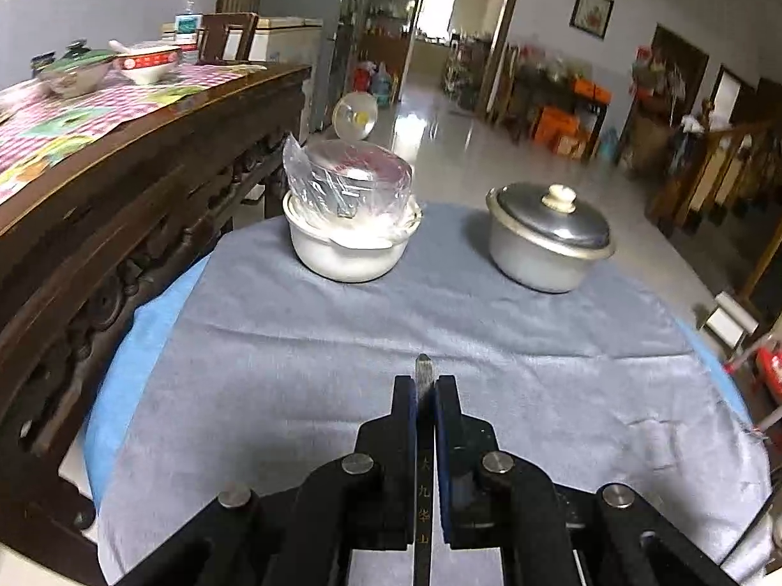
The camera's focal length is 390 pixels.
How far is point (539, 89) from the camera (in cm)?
359.0
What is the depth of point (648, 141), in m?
3.902
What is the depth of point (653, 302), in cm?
64.1
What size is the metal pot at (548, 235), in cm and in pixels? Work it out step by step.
Actual size ≈ 16.2 cm
Edge pixels: (548, 187), (555, 292)
Apparent size = √((555 - 548)² + (292 - 187)²) = 105 px
